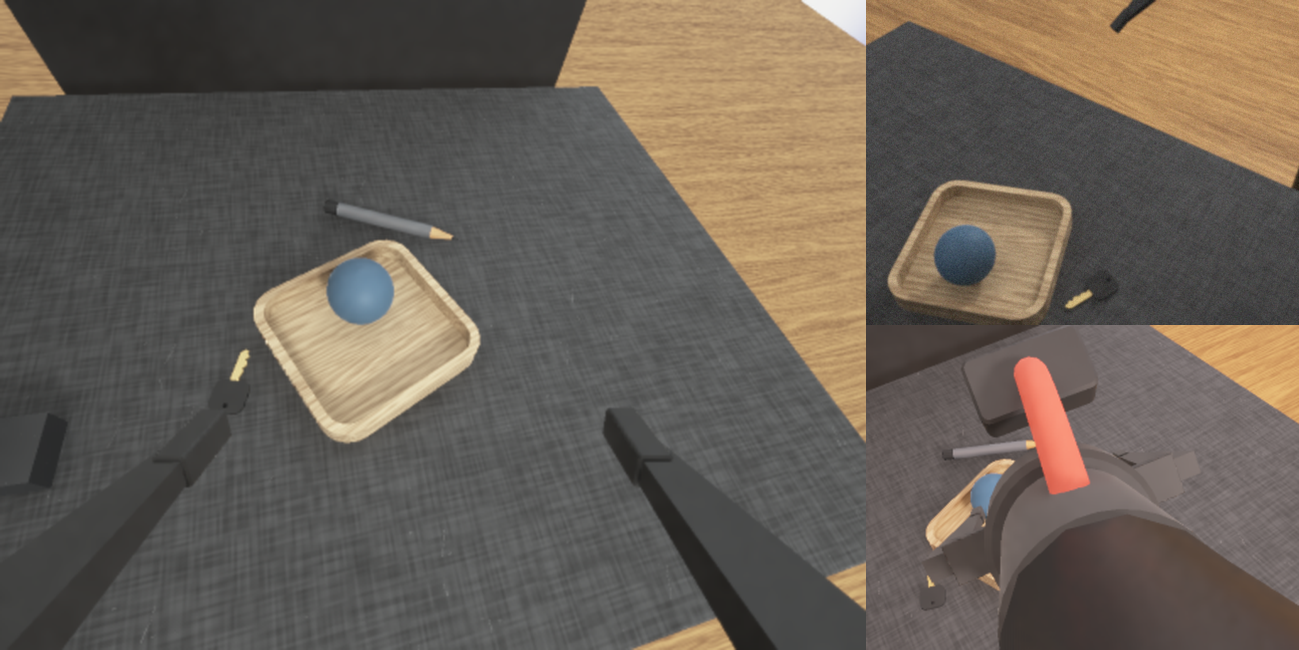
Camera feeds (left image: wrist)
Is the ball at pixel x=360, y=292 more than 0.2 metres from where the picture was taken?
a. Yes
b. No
a

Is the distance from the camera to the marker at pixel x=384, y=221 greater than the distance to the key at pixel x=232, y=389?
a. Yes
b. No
a

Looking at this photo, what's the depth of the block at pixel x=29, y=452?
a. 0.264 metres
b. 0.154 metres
a

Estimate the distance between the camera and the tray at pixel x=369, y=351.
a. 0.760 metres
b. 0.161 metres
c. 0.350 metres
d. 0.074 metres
c

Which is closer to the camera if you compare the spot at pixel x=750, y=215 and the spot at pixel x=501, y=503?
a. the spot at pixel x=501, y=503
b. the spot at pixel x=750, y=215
a

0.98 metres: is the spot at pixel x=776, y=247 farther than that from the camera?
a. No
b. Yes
b

